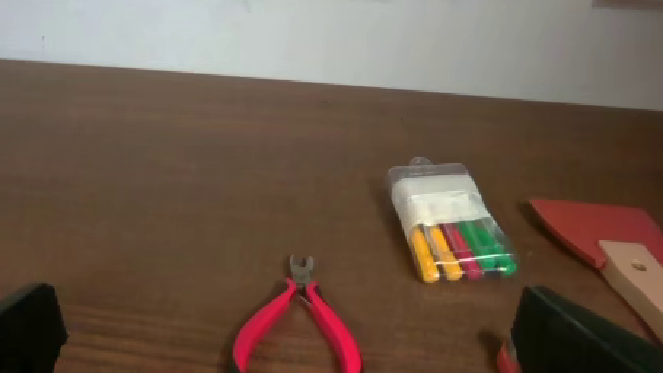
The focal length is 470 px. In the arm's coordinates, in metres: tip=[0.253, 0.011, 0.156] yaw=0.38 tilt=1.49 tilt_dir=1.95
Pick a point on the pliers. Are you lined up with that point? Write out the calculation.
Pliers: at (302, 286)
Where the gripper would land if lowered vertically: below the picture
Gap right in the picture ≈ 0.021 m
Gap up in the picture ≈ 0.155 m
Picture right, in the arm's axes = (cos(yaw), sin(yaw)) = (cos(0.38), sin(0.38)) = (0.929, 0.371)
Picture up, in the arm's axes = (-sin(yaw), cos(yaw)) = (-0.371, 0.929)
Move = gap right × picture right + gap up × picture up = 0.021 × (0.929, 0.371) + 0.155 × (-0.371, 0.929) = (-0.038, 0.152) m
Goal = tip + move = (0.253, 0.011) + (-0.038, 0.152) = (0.215, 0.163) m
Distance to move = √((-0.038)² + 0.152²) = 0.157 m
Lined up (within 0.02 m)? 0.157 ≥ 0.02, so no
